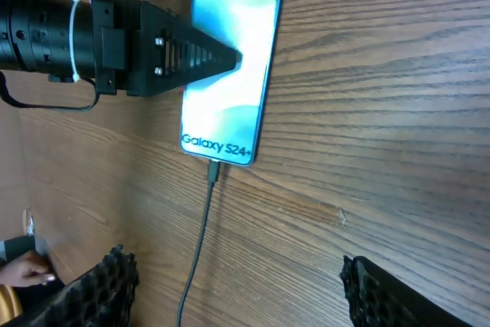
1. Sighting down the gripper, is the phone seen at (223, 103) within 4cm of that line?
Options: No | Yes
Yes
